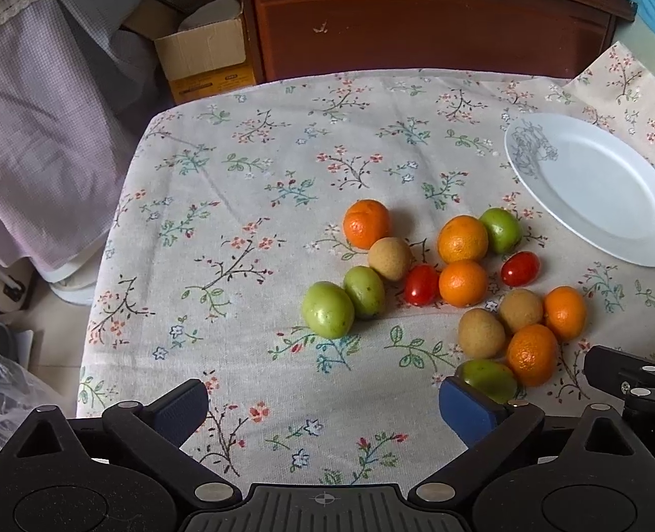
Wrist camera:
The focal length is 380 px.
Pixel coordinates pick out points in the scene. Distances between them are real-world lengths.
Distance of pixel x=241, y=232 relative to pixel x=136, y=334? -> 4.1 inches
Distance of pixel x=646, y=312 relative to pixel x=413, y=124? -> 10.5 inches
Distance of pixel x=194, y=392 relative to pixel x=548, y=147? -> 14.5 inches
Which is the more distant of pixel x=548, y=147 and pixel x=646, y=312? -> pixel x=548, y=147
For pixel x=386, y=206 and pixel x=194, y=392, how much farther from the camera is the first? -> 5.8 inches
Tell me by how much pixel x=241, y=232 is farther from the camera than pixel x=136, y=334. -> 1.9 inches
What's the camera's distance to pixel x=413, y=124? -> 13.4 inches
